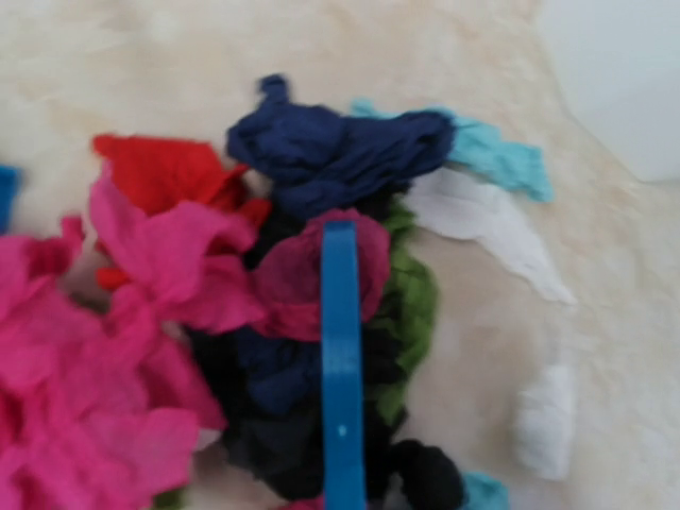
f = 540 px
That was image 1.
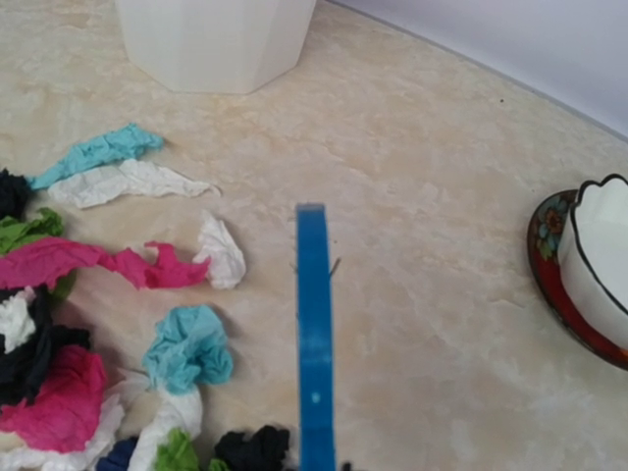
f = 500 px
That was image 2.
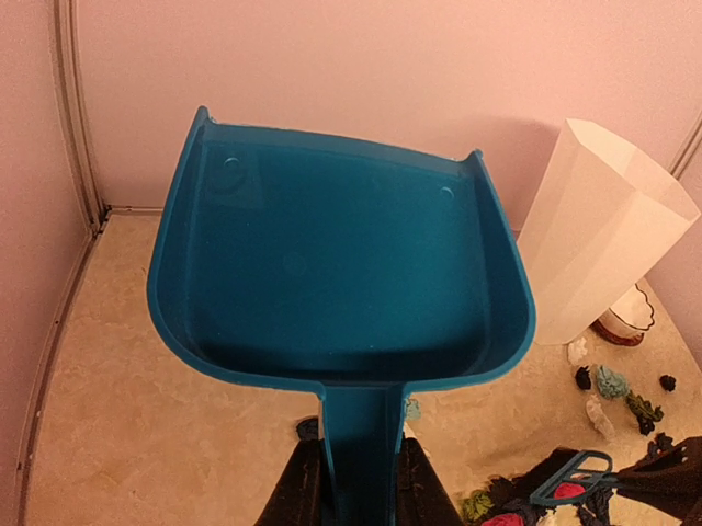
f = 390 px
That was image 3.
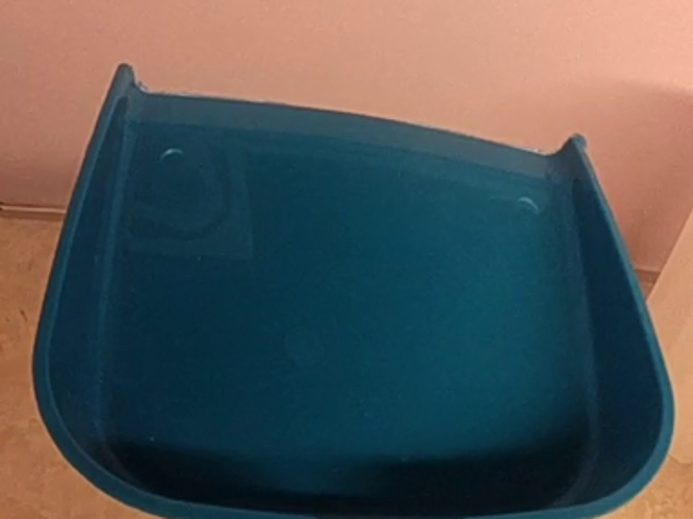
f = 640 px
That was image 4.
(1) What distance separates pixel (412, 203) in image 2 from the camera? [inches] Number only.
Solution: 14.4
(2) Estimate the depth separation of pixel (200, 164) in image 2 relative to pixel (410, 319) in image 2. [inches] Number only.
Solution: 1.9
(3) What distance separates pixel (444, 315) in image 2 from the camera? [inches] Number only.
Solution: 12.4
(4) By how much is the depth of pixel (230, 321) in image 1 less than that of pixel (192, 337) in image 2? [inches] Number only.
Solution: 5.1
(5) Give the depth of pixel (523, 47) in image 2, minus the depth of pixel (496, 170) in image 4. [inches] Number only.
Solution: 13.1
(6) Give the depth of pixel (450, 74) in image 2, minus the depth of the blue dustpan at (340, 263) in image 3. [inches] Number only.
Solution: 13.7
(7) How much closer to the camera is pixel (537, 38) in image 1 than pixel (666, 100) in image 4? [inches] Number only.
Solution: 11.0
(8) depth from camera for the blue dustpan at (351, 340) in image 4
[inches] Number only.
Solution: 4.9
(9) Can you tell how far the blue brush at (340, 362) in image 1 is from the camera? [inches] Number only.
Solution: 4.2
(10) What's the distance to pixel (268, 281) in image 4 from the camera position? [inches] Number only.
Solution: 5.1
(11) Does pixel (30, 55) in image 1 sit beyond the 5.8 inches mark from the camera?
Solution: yes
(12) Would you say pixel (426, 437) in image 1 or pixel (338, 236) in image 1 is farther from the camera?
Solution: pixel (426, 437) in image 1
